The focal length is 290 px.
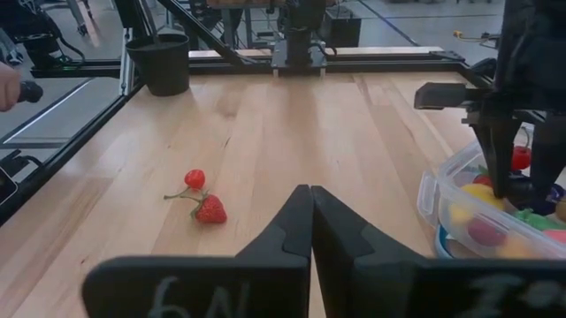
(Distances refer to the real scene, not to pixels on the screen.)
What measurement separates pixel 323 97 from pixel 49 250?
0.48 meters

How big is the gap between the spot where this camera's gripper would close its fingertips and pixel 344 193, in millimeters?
258

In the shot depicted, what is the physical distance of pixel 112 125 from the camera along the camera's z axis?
51.2 centimetres

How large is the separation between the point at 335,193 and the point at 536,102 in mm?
209

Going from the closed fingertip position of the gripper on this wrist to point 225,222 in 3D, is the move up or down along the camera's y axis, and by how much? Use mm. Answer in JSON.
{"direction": "down", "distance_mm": 54}

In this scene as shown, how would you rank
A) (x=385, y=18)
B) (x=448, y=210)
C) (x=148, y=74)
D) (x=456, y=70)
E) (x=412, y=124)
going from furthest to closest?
(x=385, y=18) → (x=456, y=70) → (x=148, y=74) → (x=412, y=124) → (x=448, y=210)

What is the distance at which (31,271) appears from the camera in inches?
11.03

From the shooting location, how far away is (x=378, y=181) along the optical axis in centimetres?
37.3

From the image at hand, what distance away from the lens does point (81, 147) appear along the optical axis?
468 millimetres

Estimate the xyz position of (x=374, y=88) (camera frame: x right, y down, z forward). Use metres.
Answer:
(0.195, -0.147, 0.607)

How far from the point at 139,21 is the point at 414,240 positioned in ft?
2.17

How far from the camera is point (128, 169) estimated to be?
408 mm

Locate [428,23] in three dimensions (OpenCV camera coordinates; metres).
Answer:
(1.929, -1.785, 3.761)

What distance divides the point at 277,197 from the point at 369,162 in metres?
0.14

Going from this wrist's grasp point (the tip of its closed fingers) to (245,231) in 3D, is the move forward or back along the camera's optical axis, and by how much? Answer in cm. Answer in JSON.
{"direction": "forward", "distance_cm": 20.4}

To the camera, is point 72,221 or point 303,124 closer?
point 72,221

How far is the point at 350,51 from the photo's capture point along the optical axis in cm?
73.7

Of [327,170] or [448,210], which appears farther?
[327,170]

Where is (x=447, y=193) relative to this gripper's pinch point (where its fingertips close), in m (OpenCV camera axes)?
(0.133, 0.013, 0.139)

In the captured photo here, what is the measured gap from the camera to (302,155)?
0.42 m

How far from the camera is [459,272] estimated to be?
0.03m

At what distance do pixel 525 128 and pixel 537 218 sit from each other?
110 mm

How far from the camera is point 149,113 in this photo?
0.55 metres

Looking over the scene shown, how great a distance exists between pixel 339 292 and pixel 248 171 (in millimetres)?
331

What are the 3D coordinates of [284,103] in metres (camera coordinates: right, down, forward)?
(0.003, -0.107, 0.562)

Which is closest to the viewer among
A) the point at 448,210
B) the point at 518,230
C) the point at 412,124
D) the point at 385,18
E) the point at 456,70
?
the point at 518,230

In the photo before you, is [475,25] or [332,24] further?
[475,25]
